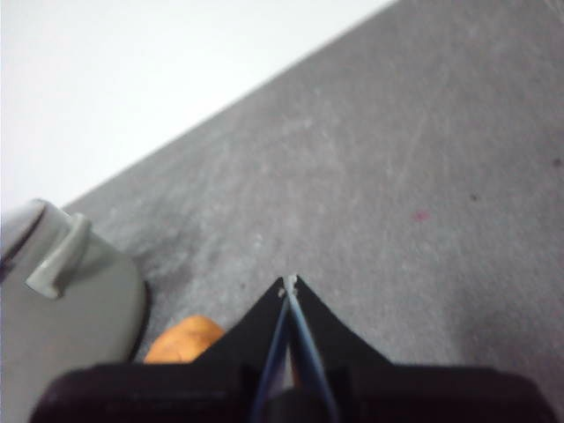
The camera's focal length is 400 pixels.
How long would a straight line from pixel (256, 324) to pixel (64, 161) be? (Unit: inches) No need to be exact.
37 inches
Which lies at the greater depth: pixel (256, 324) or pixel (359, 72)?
pixel (359, 72)
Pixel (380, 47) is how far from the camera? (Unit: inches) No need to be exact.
22 inches
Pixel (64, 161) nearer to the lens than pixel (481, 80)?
no
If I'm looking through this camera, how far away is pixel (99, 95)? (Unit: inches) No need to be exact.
31 inches
